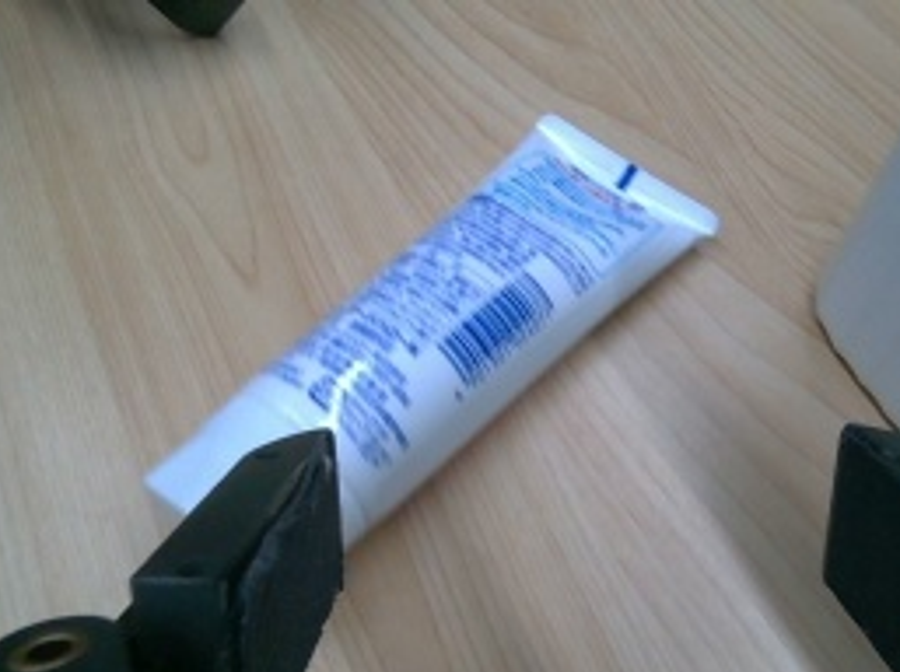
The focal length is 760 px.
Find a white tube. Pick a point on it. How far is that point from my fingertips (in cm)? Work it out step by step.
Where the fingertips would meet: at (580, 478), depth: about 11.2 cm
White tube: at (569, 229), depth: about 19.3 cm
Ahead = object depth - fingertip depth = 19.3 - 11.2 = 8.1 cm
Right of the fingertips: about 0.4 cm
Down from the fingertips: about -5.7 cm
Distance = sqrt(ahead^2 + right^2 + down^2) = sqrt(8.1^2 + 0.4^2 + (-5.7)^2) = 9.9 cm
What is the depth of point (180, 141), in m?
0.232
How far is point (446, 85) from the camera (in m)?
0.248
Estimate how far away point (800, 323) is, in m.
0.210
